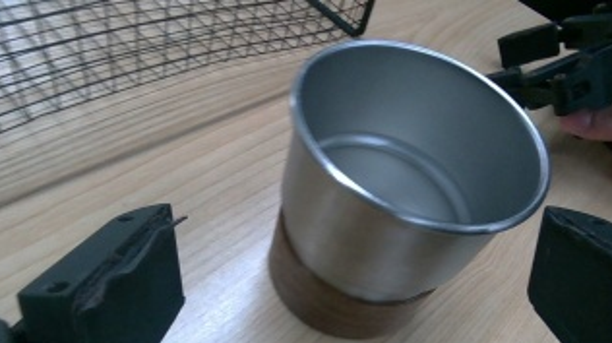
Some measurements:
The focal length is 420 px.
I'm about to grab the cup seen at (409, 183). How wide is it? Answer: ~7.3 centimeters
